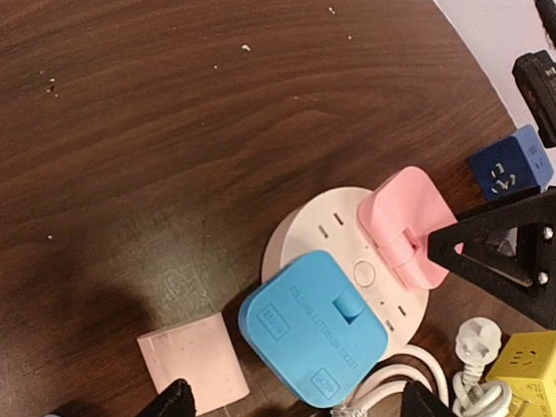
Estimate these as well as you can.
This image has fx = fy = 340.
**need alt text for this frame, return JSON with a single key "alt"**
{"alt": "Black gripper fingers near a folding extension socket and coloured cubes on a dark wood table"}

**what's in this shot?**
A round white extension socket with blue and pink parts sits on a dark wood surface, with pale pink, navy and yellow cubes, a white cable and black gripper fingers around it.

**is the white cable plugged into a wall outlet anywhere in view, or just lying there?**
No wall outlet is in view; the visible cable is just lying bunched up on the table.

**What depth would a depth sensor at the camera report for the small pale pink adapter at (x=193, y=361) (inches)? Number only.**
5.4

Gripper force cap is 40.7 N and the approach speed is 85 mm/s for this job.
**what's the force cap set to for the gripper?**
The gripper force cap is 40.7 N.

